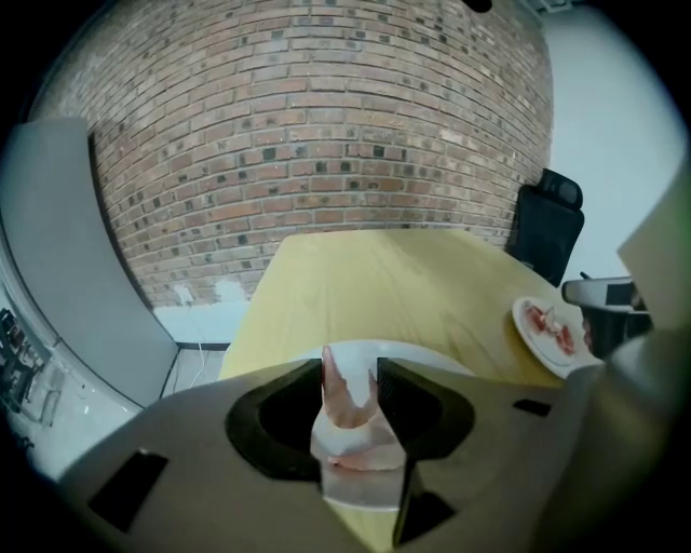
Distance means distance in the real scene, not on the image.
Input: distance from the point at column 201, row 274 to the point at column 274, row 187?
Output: roughly 545 millimetres
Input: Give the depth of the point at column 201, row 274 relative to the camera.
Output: roughly 618 millimetres
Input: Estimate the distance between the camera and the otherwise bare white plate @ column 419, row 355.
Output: roughly 132 millimetres
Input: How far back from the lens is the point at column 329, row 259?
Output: roughly 315 millimetres
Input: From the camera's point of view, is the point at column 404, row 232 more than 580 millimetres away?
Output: no
